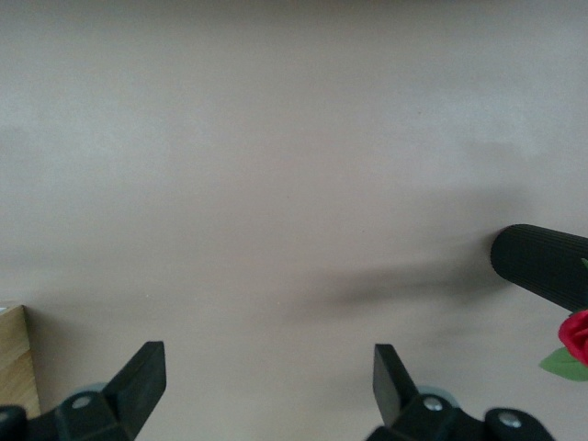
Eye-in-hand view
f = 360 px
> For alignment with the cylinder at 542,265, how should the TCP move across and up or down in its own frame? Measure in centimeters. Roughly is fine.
33 centimeters to the right, then 3 centimeters down.
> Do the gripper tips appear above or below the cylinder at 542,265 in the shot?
Below.
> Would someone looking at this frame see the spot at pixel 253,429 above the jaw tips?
No.
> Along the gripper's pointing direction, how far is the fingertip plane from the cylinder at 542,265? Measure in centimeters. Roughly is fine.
29 centimeters.
